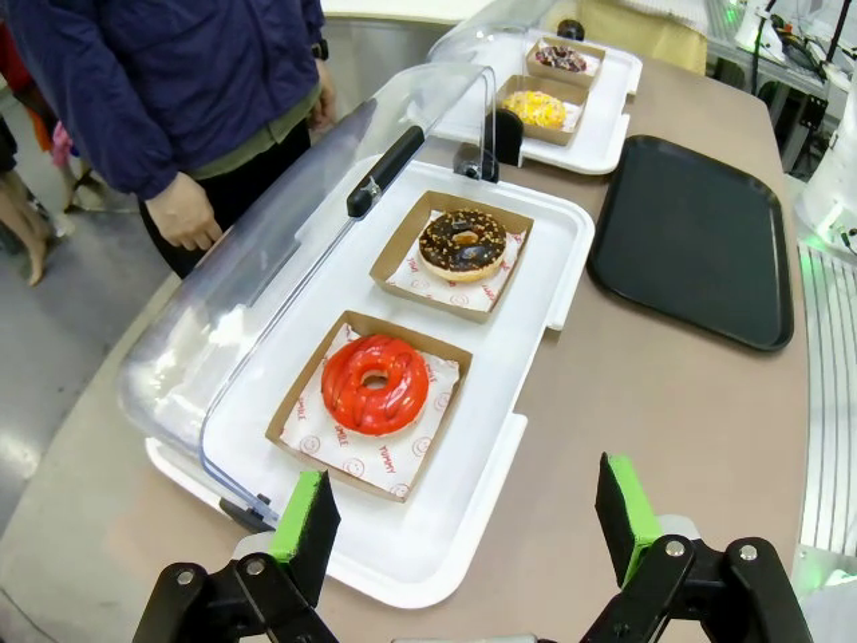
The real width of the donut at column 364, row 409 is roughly 9.1 cm.
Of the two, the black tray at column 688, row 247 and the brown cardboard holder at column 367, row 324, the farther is the black tray.
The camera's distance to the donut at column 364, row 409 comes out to 39.1 cm.
